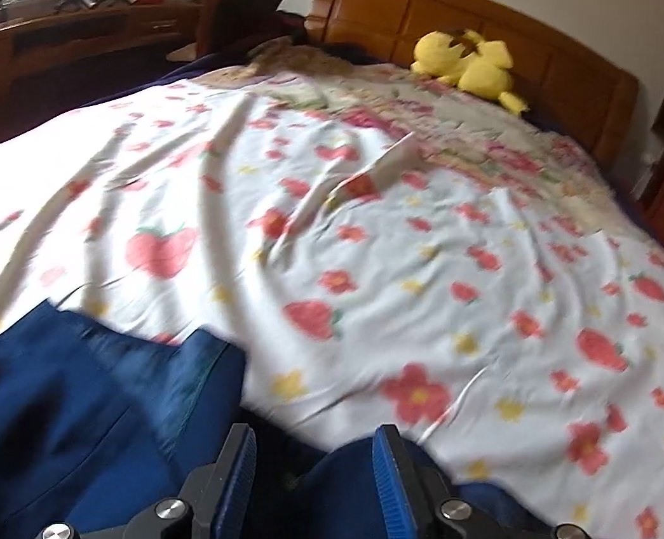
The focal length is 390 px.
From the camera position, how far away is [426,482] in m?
0.080

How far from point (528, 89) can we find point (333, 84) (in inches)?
32.15

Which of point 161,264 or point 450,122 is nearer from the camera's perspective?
point 161,264

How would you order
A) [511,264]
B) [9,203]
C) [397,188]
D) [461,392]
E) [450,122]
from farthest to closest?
[450,122] > [397,188] > [511,264] > [9,203] > [461,392]

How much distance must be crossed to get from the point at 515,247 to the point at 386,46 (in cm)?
126.9

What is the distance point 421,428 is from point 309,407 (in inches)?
3.07

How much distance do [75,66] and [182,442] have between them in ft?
4.369

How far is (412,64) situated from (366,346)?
1307 millimetres

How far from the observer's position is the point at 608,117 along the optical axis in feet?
4.059

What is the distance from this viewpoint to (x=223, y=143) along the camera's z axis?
1.764ft

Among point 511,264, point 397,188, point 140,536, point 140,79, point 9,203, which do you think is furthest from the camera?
point 140,79

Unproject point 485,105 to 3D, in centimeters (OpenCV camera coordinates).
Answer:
(51.5, -57.5, 117.4)

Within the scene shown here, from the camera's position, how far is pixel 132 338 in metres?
0.229

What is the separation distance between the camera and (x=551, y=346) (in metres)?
0.343

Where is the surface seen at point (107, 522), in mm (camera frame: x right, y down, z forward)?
(-103, 111, 128)

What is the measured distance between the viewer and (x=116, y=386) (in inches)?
7.26

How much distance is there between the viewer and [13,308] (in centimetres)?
23.1

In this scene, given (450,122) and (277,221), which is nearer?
(277,221)

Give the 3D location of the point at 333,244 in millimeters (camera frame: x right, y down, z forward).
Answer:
(2, -25, 395)

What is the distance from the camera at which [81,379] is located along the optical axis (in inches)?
7.16

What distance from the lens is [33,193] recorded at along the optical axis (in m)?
0.353

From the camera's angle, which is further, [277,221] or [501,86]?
[501,86]

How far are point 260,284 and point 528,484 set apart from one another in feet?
0.852
